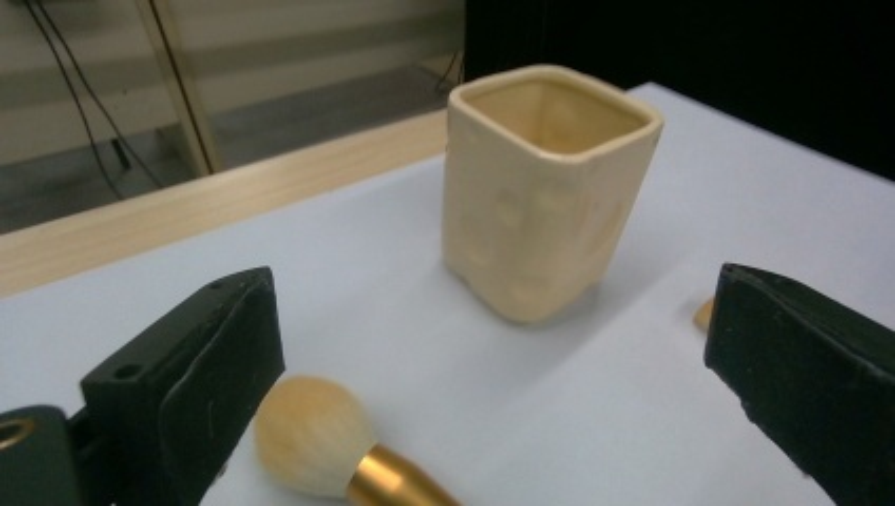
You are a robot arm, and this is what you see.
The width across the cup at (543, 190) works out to 10 cm.
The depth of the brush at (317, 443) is 17 cm.
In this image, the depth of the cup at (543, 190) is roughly 19 cm.
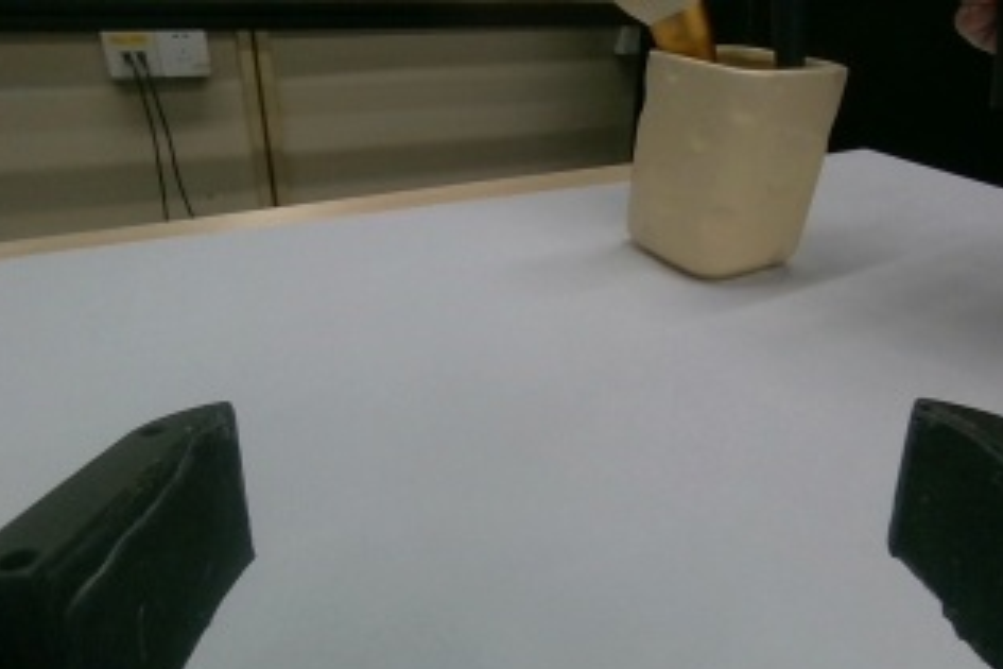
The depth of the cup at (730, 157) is 34 cm.
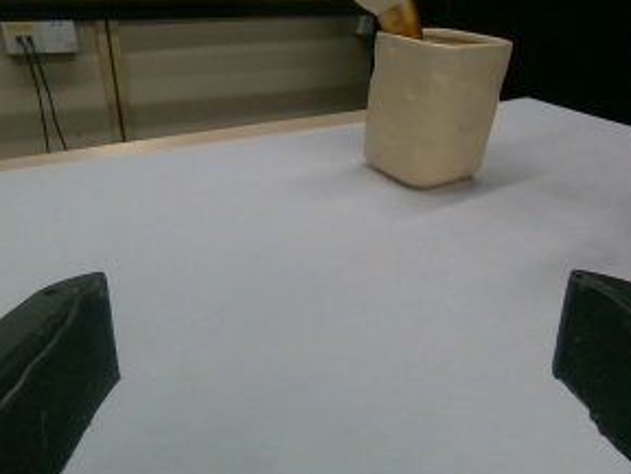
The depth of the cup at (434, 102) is 34 cm.
